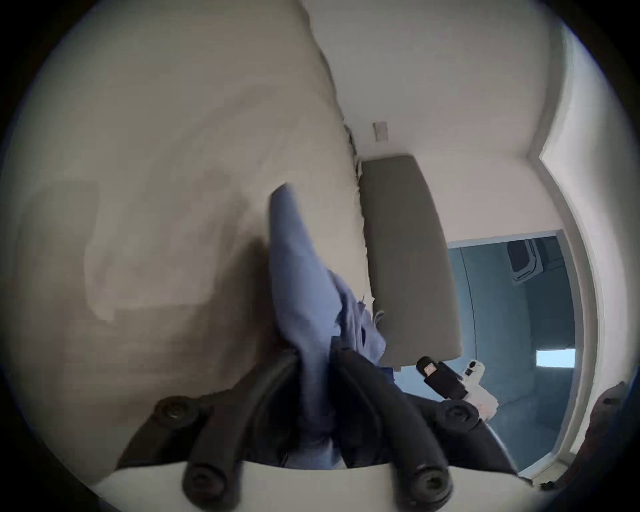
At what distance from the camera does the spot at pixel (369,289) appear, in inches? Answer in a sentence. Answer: The z-distance from the camera to the spot at pixel (369,289) is 37.3 in.
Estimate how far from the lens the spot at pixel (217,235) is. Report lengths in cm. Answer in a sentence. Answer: In camera coordinates, the spot at pixel (217,235) has a depth of 10.0 cm.
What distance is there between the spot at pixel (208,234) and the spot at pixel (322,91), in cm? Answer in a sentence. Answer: The direct distance between the spot at pixel (208,234) and the spot at pixel (322,91) works out to 65.4 cm.
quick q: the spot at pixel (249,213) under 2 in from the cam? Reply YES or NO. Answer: NO
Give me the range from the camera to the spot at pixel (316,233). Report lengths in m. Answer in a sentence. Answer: Measured from the camera, the spot at pixel (316,233) is 0.272 m away.
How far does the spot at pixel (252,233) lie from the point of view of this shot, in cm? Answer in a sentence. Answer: The camera is separated from the spot at pixel (252,233) by 13.1 cm.
